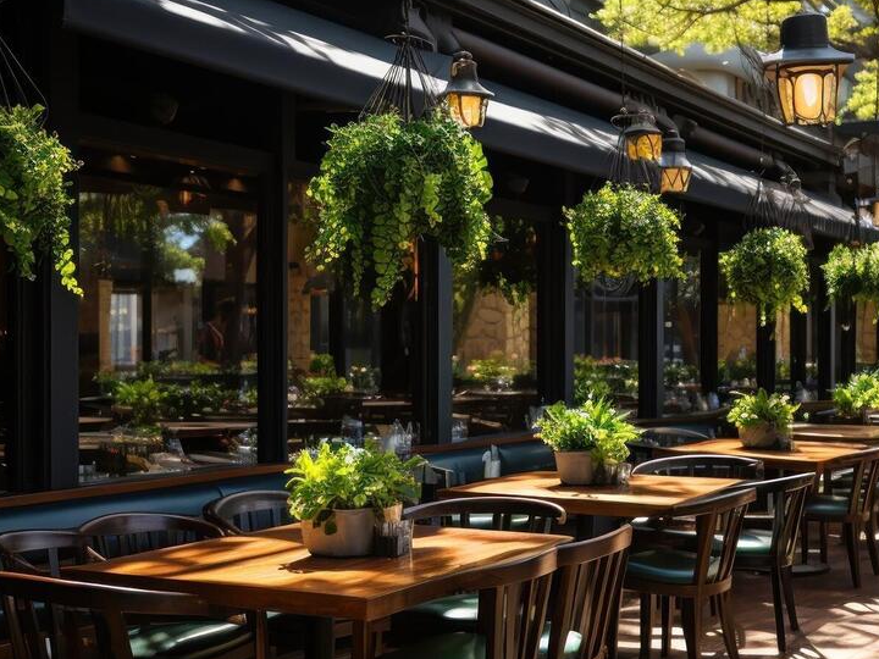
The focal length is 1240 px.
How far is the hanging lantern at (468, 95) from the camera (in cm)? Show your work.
Opposite edges: (451, 62), (484, 124)
True span ≈ 34.4 cm
Span in pixels = √((484 − 451)² + (124 − 62)²) = 70 px
Depth = focal length × true span / span in pixels = 1240 × 34.4 / 70 = 609.4 cm
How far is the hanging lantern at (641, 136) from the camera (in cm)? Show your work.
Opposite edges: (641, 110), (641, 163)
True span ≈ 32.1 cm
Span in pixels = 163 − 110 = 53 px
Depth = focal length × true span / span in pixels = 1240 × 32.1 / 53 = 751.0 cm
